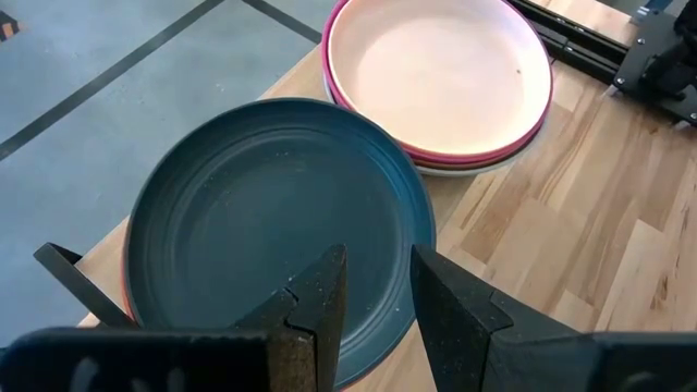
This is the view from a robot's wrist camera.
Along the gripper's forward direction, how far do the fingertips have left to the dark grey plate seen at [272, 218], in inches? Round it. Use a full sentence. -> Ignoring sideways offset, the dark grey plate seen at [272, 218] is ahead of the fingertips along the gripper's pointing direction by 5 in.
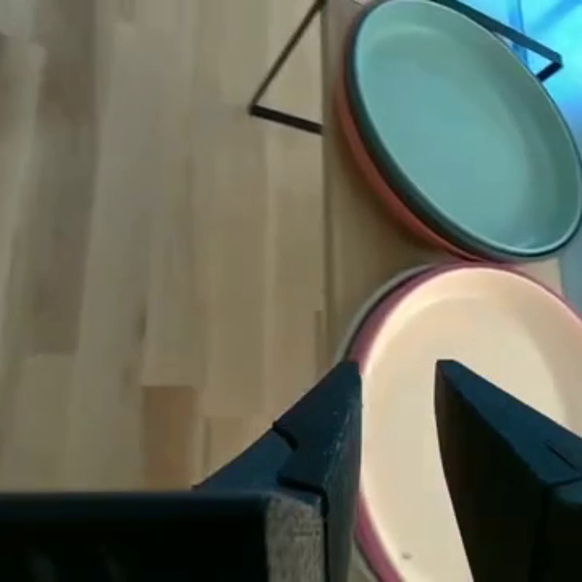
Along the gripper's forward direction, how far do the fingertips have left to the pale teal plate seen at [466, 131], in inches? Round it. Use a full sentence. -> Ignoring sideways offset, the pale teal plate seen at [466, 131] is ahead of the fingertips along the gripper's pointing direction by 11 in.
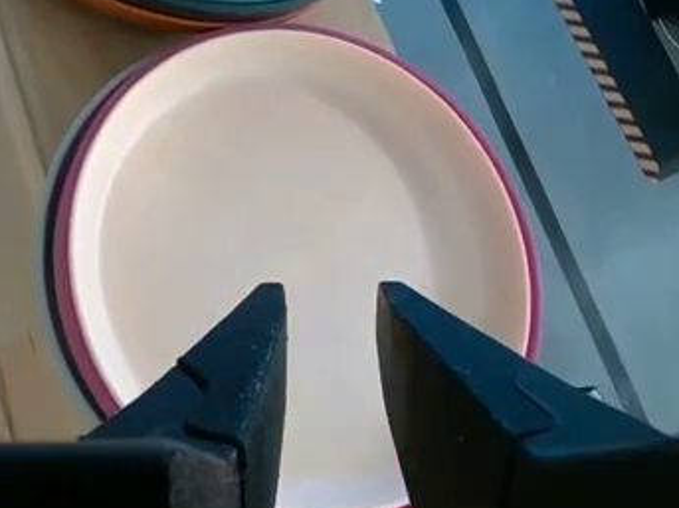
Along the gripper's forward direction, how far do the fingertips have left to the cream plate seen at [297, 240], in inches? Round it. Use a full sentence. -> Ignoring sideways offset, the cream plate seen at [297, 240] is ahead of the fingertips along the gripper's pointing direction by 6 in.
